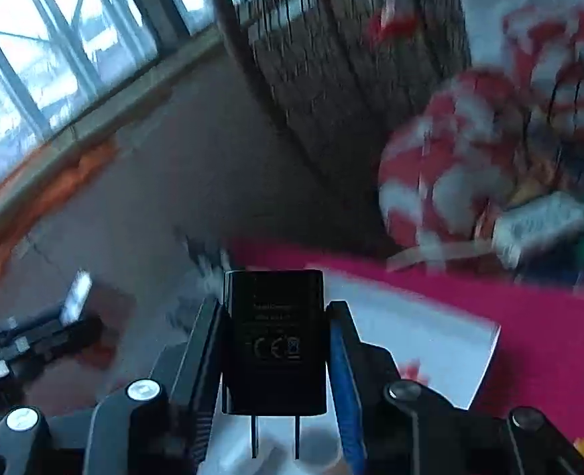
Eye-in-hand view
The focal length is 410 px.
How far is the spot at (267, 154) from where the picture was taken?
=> 75.9 centimetres
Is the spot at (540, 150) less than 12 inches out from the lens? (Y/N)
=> N
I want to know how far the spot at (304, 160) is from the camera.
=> 52.6 centimetres
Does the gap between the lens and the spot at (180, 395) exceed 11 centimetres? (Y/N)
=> N
